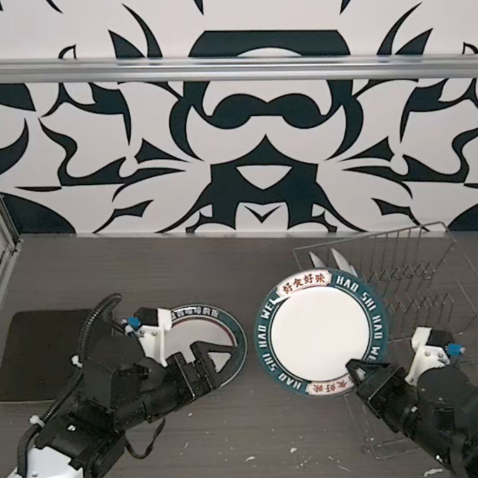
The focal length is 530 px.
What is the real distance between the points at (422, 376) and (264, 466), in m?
0.396
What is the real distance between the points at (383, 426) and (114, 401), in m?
0.357
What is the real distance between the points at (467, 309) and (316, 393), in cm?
44.2
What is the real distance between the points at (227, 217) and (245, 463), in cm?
59.0
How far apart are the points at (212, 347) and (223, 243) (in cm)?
59.3
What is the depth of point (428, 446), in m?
0.628
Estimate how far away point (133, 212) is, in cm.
123.7
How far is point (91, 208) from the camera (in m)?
1.235
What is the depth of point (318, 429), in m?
0.937
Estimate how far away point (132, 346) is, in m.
0.629
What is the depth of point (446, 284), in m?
1.099
